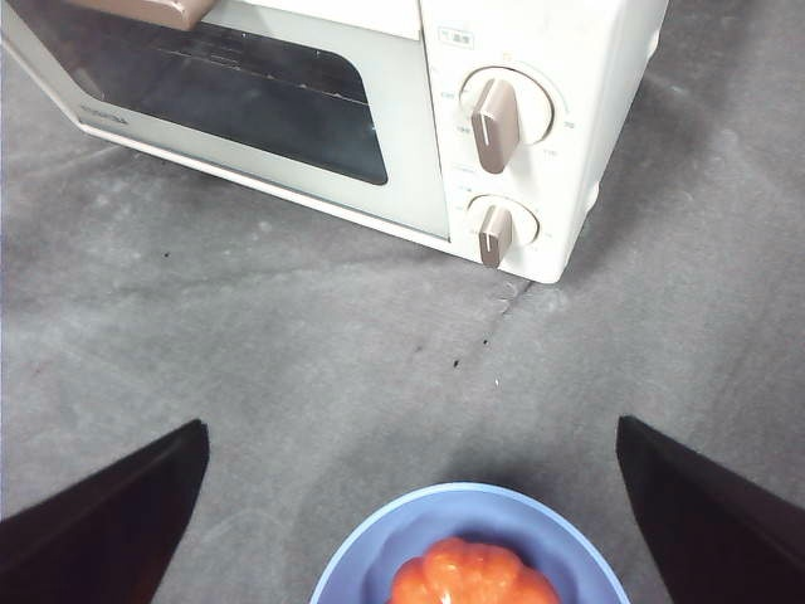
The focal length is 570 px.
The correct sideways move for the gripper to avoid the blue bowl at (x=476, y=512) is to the left.
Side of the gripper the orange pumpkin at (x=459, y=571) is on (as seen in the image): right
